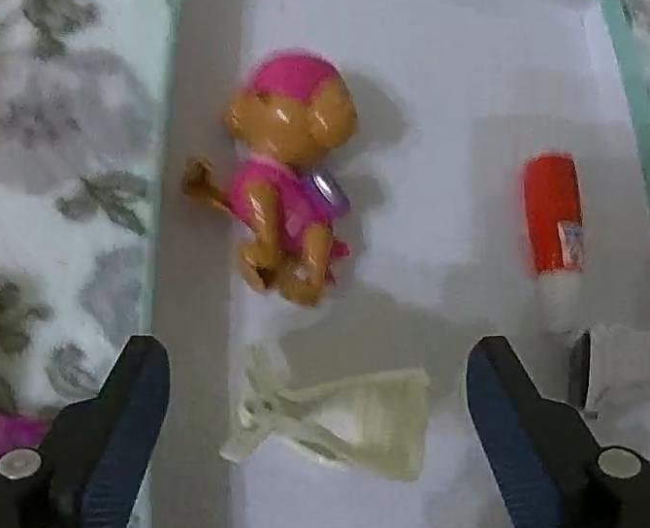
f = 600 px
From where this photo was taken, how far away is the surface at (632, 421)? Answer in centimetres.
25.0 cm
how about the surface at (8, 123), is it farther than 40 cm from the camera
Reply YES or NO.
NO
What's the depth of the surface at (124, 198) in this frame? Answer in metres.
0.194 m
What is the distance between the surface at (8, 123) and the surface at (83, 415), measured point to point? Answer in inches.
5.5 in
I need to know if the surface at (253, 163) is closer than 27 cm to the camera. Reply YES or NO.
YES
